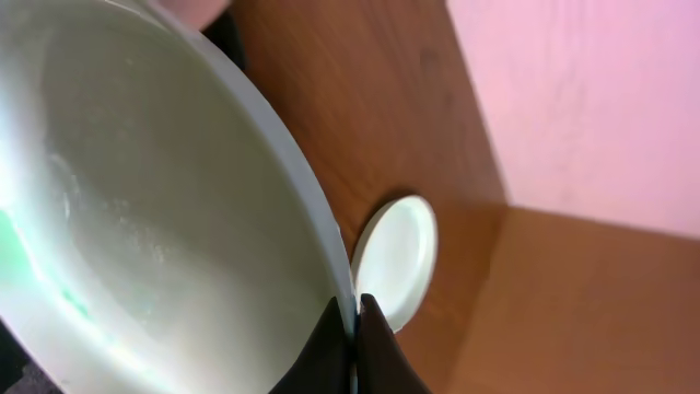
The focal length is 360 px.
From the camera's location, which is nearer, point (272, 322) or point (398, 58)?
point (272, 322)

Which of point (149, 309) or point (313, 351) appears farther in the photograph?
point (149, 309)

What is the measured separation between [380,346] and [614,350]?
794 millimetres

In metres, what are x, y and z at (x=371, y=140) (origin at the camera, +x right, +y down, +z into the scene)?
(0.028, -0.062, 0.402)

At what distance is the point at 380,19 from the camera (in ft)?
1.245

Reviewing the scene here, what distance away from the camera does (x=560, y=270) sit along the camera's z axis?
0.737m

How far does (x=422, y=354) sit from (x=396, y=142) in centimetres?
38.0

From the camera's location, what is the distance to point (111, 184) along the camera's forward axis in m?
0.122

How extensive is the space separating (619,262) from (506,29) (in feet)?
1.747

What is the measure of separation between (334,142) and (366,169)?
2.49 inches

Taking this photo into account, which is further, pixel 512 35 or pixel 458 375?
pixel 458 375

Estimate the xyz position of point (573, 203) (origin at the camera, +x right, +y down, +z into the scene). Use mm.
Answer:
(472, 16, 733)

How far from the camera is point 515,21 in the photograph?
0.449m

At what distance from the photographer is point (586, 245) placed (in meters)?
0.733

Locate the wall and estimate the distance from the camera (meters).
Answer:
(592, 89), 0.487 meters

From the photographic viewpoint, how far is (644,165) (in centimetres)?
56.6

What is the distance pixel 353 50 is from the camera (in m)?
0.356

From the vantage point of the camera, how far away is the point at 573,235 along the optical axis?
2.463ft
